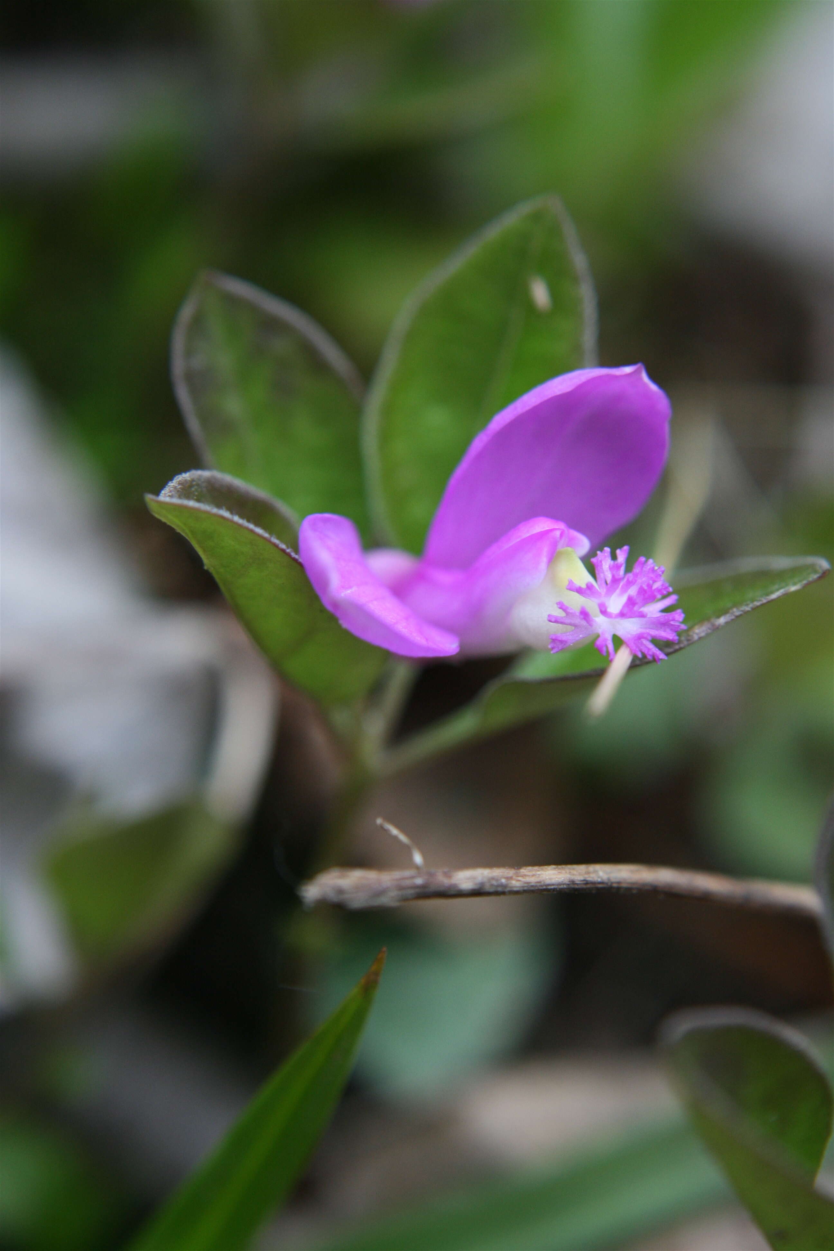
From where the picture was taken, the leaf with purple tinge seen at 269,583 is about 9 cm away.
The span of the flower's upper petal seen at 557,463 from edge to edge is 1 cm.
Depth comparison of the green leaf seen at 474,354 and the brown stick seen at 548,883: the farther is the green leaf.
